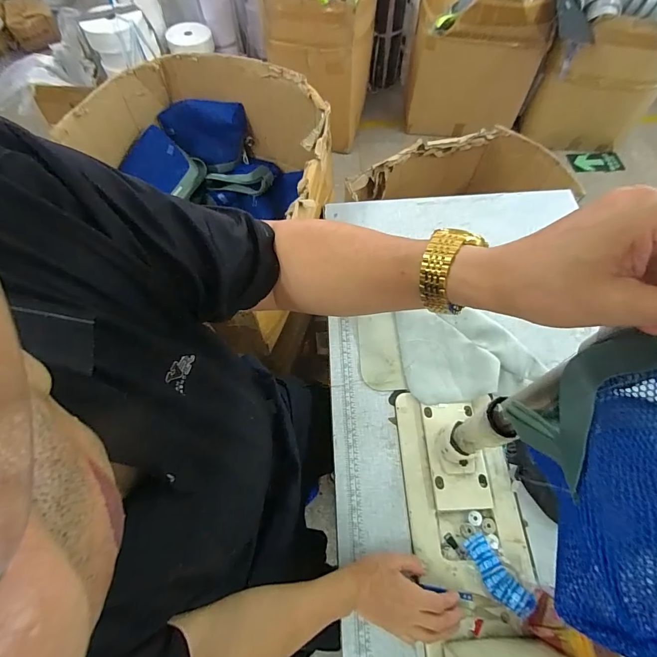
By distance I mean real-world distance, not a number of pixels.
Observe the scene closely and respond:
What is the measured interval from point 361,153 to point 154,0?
119.2cm

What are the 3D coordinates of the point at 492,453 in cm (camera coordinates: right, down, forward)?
(28.1, 21.4, 62.0)

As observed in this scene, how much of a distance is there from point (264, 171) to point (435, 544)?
97.9cm

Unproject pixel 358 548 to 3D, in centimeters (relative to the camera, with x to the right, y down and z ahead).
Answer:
(4.6, 34.2, 56.4)

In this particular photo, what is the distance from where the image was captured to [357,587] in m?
0.483

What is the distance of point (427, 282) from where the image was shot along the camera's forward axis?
0.253m

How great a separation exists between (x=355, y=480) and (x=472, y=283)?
1.563 ft

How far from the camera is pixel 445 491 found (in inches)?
23.02

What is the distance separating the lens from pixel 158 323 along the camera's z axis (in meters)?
0.268

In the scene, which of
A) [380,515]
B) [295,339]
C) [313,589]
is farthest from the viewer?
[295,339]

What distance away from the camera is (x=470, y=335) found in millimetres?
713

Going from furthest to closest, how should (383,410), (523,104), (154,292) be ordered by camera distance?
(523,104) > (383,410) > (154,292)

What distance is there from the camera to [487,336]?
70.3cm

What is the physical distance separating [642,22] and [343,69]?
4.248 feet

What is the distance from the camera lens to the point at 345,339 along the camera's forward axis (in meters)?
0.727

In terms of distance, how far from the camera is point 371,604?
488mm

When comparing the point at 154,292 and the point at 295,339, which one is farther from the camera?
the point at 295,339

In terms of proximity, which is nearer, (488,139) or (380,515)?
(380,515)

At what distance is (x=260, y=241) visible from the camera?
0.332m

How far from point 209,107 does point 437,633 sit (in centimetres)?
121.1

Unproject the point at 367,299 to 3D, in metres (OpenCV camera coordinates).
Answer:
(0.032, -0.024, 0.299)

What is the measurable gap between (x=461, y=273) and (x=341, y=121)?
2019 millimetres

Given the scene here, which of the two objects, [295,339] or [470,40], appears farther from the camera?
[470,40]
